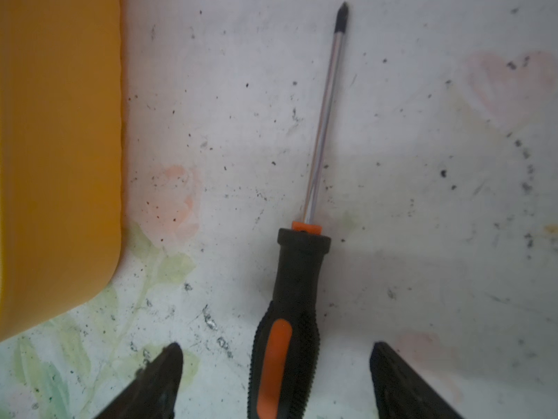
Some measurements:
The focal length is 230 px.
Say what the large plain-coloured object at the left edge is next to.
It is next to a screwdriver.

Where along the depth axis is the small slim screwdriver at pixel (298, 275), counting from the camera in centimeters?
10.2 centimeters

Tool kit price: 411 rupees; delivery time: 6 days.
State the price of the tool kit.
The tool kit costs 411 rupees.

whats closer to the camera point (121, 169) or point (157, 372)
Point (157, 372)

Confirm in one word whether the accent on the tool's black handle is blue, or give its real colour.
Orange

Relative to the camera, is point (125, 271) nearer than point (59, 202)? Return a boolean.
False

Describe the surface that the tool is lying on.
A speckled white surface with faded floral prints

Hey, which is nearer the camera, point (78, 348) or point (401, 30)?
Point (401, 30)

